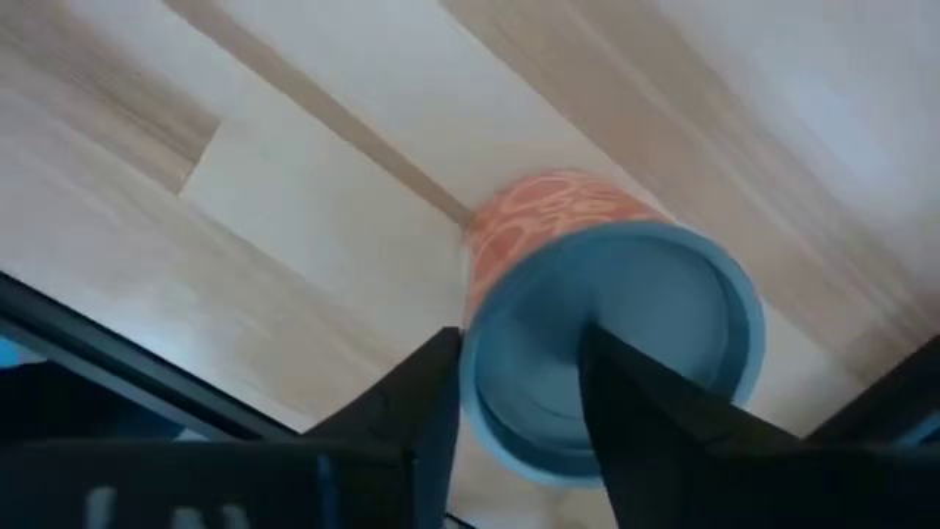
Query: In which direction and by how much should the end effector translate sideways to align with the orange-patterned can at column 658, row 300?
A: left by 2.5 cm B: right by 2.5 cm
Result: B
